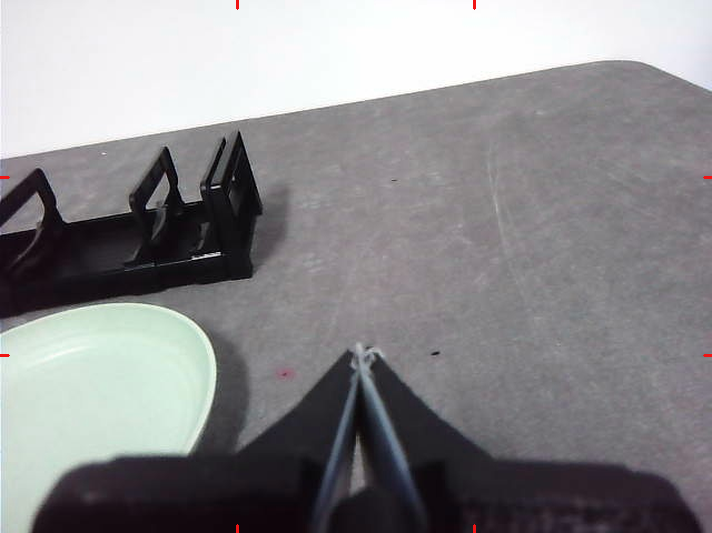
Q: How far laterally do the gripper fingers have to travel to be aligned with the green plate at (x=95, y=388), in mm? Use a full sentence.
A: To be in line with the green plate at (x=95, y=388), the fingertips should slide 164 millimetres to the left.
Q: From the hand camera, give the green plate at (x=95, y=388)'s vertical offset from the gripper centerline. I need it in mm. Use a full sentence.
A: In the gripper frame, the vertical correction needed to align with the green plate at (x=95, y=388) is 108 millimetres down.
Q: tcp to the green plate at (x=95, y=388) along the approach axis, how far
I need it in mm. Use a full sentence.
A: To be level with the green plate at (x=95, y=388), the gripper must still advance 154 millimetres.
